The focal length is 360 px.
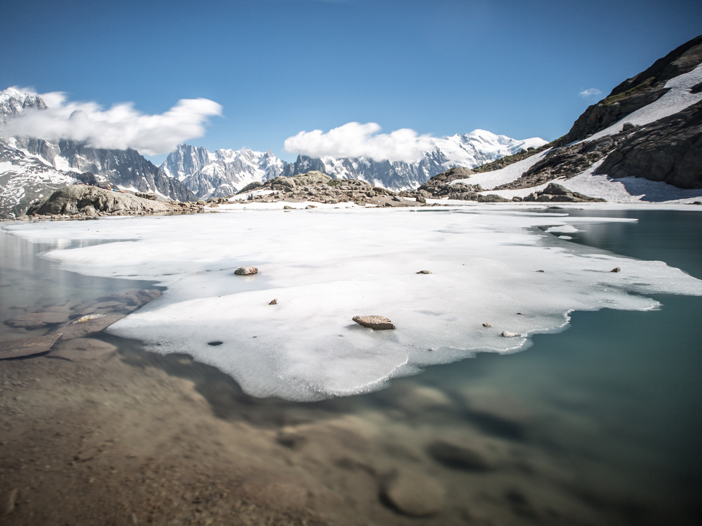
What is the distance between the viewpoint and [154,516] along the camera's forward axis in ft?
5.65

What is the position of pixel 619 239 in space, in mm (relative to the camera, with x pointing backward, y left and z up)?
(-13934, -9219, 825)

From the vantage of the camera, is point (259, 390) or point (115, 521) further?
point (259, 390)

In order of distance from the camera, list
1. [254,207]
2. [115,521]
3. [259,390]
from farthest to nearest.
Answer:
[254,207] > [259,390] > [115,521]

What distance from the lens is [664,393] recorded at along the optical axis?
3.34 m

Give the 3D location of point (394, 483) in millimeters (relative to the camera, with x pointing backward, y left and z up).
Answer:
(-2182, -235, -1310)

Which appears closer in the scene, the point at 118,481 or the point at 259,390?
the point at 118,481

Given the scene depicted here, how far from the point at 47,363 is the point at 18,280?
5.09 m

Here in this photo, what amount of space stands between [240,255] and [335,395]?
7.21 m

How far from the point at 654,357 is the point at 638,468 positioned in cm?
204

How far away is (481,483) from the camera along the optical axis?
2.24 metres

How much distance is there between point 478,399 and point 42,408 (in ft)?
11.5

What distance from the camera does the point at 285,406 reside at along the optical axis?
290cm

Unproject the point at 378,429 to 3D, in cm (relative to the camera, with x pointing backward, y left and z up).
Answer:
(-268, -18, -123)

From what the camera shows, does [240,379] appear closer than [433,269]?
Yes

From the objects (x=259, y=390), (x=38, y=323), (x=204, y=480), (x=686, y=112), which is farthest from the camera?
(x=686, y=112)

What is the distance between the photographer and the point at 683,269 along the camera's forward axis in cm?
862

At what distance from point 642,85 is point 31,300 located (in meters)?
96.7

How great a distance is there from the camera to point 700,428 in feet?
9.48

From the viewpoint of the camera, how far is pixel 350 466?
7.49 ft

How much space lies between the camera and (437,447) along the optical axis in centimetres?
254

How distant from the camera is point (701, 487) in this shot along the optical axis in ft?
7.63

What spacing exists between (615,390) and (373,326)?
2266 mm
